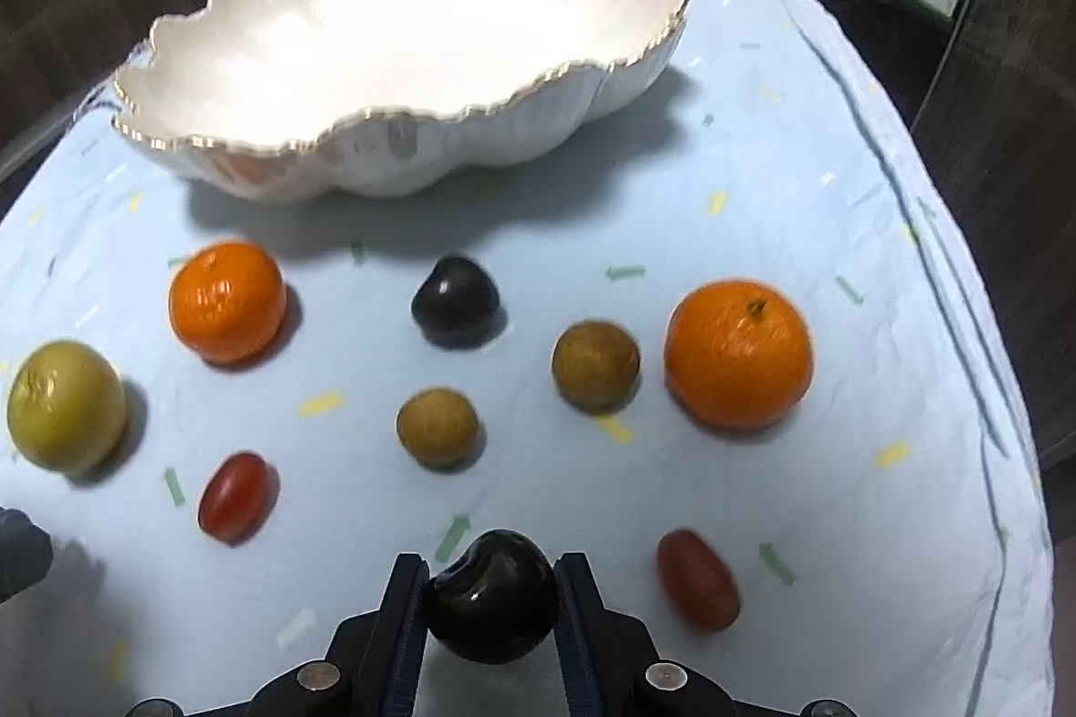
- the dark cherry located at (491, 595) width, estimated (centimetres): 3
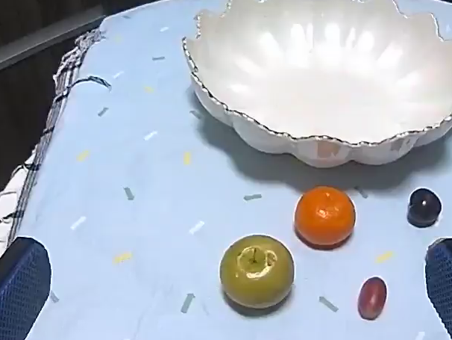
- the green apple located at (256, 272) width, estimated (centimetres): 5
